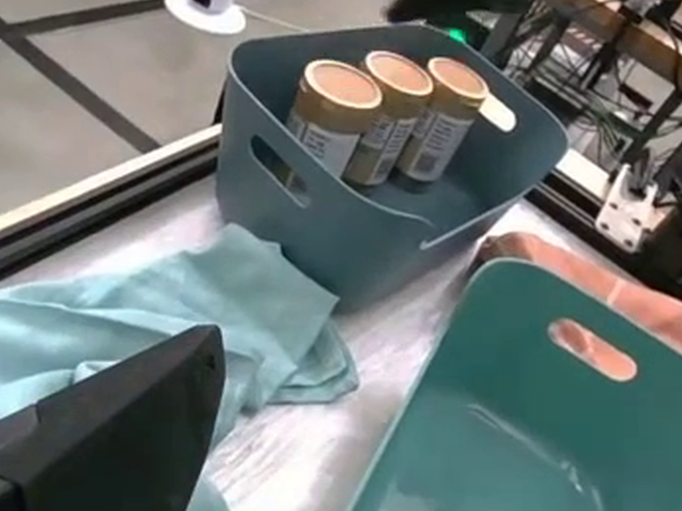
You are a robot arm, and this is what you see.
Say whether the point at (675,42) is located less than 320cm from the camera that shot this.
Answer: yes
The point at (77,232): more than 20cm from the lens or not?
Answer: yes
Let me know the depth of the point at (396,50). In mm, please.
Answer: I'd estimate 552mm.
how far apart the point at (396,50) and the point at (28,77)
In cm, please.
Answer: Around 163.5cm, point to point.
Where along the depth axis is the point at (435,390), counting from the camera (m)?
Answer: Around 0.427m.
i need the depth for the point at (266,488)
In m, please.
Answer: 0.355m from the camera.
